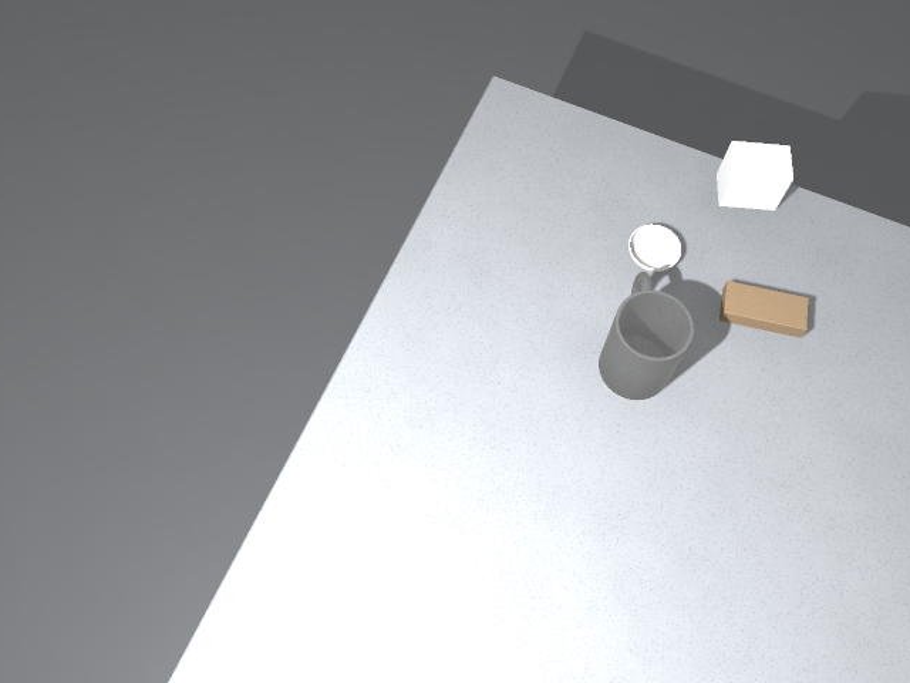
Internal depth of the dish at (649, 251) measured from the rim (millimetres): 13 mm
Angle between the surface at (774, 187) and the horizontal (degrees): 90°
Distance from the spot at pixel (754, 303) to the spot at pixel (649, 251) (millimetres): 118 mm
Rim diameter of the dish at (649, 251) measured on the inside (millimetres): 51 mm
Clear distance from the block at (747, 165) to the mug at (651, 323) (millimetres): 156 mm
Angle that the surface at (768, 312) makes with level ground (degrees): 1°
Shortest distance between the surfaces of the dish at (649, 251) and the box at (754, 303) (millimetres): 52 mm
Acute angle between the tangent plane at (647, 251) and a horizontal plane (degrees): 0°
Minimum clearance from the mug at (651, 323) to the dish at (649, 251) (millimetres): 40 mm
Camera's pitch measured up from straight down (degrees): 26°
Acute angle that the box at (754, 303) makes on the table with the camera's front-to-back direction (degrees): 80°
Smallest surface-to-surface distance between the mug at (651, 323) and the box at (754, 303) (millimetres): 68 mm
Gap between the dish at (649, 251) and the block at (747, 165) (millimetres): 73 mm
